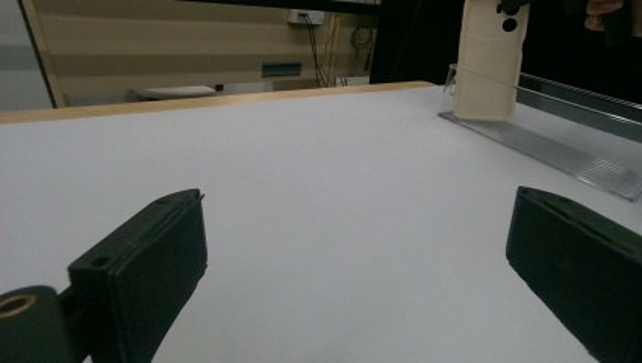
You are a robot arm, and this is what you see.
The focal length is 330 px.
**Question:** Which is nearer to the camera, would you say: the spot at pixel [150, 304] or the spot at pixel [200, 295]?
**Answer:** The spot at pixel [150, 304].

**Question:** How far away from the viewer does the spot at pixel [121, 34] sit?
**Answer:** About 46.0 inches.

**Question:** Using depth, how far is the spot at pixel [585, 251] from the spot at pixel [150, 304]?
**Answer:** About 3.6 inches.

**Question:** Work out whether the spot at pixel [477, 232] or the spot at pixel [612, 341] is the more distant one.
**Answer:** The spot at pixel [477, 232].

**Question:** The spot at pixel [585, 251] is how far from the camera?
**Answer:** About 2.7 inches.

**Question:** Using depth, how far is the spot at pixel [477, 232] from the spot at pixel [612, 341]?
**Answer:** About 7.8 inches.

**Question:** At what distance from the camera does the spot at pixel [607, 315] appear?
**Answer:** About 2.6 inches.

